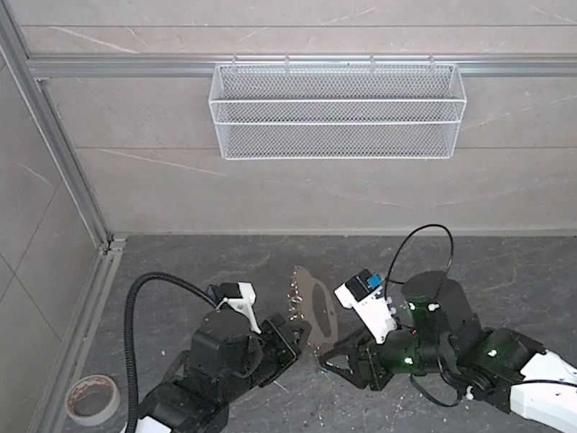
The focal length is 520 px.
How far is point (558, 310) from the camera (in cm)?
110.3
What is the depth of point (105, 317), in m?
1.09
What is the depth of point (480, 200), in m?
1.20
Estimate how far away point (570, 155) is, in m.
1.10
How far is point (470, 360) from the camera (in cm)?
57.1
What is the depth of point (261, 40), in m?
0.91
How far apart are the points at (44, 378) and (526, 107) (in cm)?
109.3
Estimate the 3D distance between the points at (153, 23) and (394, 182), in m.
0.56
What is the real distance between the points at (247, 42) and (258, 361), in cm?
59.1
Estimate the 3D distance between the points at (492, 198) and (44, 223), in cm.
95.0
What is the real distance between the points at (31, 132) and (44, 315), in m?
0.35
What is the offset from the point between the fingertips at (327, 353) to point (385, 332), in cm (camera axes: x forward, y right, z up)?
-6.9, 7.6, 3.8
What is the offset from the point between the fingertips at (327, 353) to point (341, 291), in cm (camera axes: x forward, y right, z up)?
-6.9, 1.9, 9.1
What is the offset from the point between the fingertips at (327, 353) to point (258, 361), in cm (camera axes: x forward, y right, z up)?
-12.5, -8.2, 0.8
